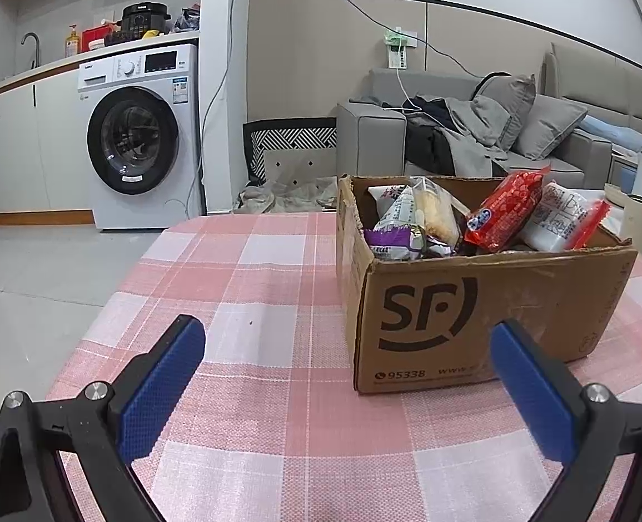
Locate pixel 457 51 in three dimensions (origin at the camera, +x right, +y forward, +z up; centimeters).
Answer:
(95.3, 194.3, 146.1)

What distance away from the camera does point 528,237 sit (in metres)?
0.258

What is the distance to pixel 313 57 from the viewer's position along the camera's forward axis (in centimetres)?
197.6

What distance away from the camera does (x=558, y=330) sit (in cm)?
23.3

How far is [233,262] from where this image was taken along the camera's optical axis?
0.468 m

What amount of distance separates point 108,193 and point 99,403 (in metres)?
2.122

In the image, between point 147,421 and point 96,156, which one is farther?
point 96,156

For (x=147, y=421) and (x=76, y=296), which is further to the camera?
(x=76, y=296)

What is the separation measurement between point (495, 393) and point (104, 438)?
0.923 feet

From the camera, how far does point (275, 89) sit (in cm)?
208.0

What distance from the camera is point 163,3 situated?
1563mm

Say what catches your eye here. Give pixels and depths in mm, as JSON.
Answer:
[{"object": "brown cardboard box", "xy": [484, 309], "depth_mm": 219}, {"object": "pink checked tablecloth", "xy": [273, 292], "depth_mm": 405}, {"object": "grey sofa", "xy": [370, 141], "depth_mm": 1467}, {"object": "red packet", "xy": [506, 209], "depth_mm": 260}, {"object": "washing machine", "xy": [139, 137], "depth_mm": 1710}]

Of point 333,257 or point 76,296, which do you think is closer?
point 333,257

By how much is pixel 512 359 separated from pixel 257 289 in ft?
1.137

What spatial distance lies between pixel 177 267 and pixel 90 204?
183.3 cm

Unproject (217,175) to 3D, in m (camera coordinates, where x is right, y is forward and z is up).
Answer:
(-0.579, 1.797, 0.462)

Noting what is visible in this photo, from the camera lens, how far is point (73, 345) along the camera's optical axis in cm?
103.3

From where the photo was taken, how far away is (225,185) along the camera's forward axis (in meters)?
1.828
